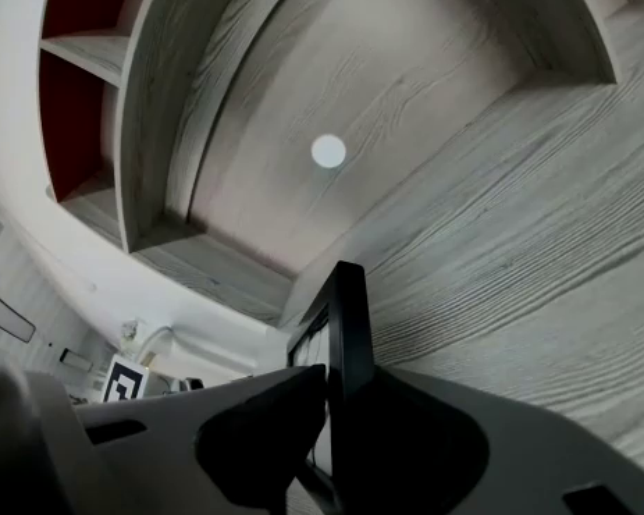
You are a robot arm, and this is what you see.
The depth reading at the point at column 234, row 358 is 114.3 cm.
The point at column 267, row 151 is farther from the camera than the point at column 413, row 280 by 11.7 cm.
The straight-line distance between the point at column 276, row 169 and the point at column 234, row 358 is 119.1 cm.
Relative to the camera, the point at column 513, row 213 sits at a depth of 11.8 cm.
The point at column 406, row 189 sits 26.9 cm from the camera.
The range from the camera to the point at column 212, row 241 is 44.7 cm.
